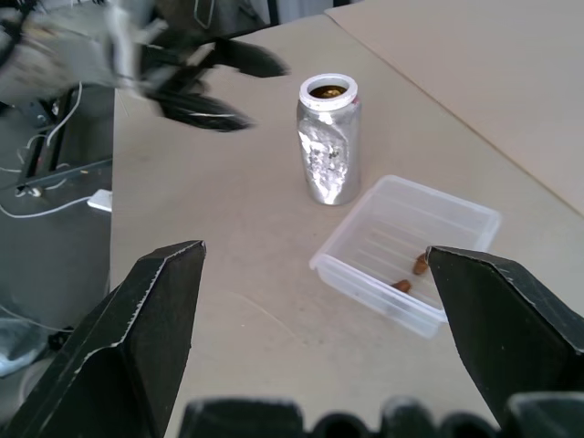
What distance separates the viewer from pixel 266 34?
2.088ft

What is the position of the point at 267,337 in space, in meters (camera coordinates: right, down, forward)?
(-0.015, 0.086, 0.264)

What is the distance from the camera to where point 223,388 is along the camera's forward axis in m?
0.243

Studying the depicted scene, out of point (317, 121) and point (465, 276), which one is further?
point (317, 121)

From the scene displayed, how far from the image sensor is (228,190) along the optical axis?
37.2 centimetres

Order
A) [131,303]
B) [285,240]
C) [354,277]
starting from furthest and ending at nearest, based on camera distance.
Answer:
1. [285,240]
2. [354,277]
3. [131,303]

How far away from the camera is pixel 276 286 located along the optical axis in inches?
11.44

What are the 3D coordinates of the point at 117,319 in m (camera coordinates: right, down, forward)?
(-0.029, 0.017, 0.061)

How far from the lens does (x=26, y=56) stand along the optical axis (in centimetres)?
24.5

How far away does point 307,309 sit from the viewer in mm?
275

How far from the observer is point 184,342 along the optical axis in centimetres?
8.6

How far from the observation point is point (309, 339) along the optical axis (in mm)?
259

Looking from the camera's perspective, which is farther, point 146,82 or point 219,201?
point 219,201

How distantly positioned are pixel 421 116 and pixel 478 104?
0.227 ft

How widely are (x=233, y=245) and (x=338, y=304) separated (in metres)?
0.108

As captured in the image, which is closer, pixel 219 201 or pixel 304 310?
pixel 304 310

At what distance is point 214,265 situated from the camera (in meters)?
0.312

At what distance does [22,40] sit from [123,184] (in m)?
0.179

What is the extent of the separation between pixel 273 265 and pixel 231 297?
4.3 cm

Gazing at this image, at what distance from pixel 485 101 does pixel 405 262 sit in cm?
25.4

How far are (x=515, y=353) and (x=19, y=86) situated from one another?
12.93 inches

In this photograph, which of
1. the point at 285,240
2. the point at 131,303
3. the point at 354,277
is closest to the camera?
the point at 131,303

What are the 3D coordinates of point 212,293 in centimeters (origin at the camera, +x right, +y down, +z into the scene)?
(-6.1, 5.9, 29.3)
